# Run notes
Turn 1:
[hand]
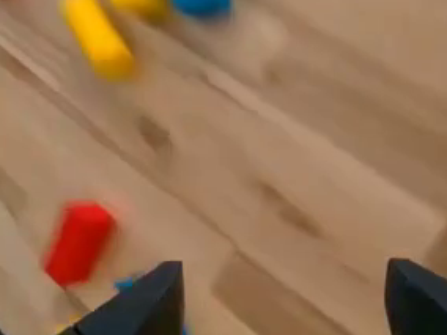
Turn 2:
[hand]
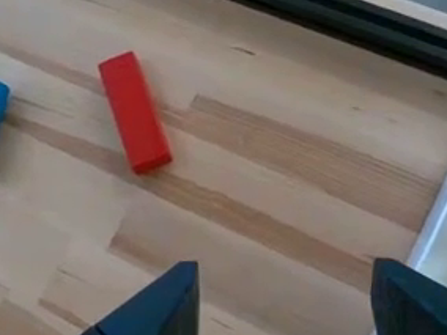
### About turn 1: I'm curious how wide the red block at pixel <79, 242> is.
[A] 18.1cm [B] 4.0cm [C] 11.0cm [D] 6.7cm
[B]

